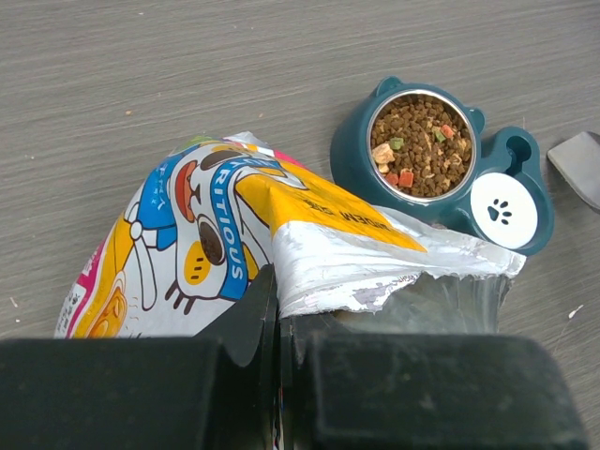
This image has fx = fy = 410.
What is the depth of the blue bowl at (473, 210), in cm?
48.0
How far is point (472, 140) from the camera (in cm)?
42.3
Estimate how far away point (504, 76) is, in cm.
54.6
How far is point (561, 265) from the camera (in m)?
0.484
